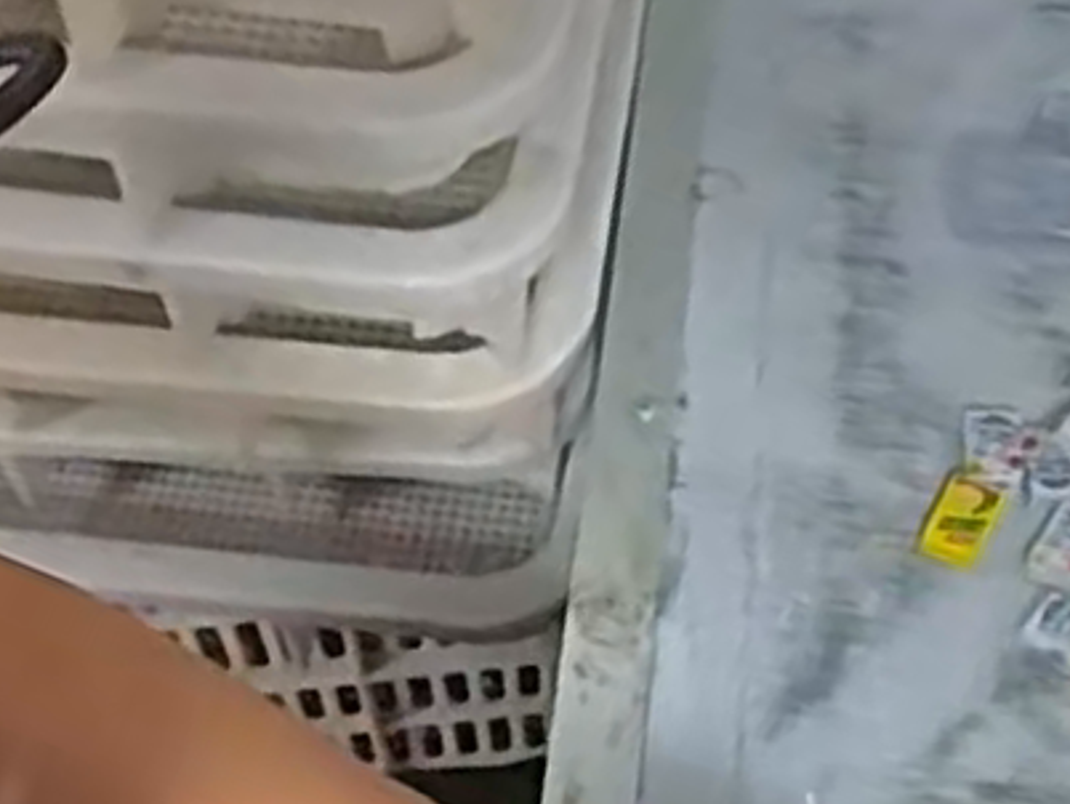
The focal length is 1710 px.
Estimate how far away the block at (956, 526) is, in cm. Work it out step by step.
Edge pixels: (980, 478), (941, 562)
Actual size ~ 2.7 cm
Size in pixels = sqrt((980 - 941)**2 + (562 - 478)**2) = 93 px
Depth = focal length * actual size / size in pixels = 1710 * 2.7 / 93 = 49.6 cm
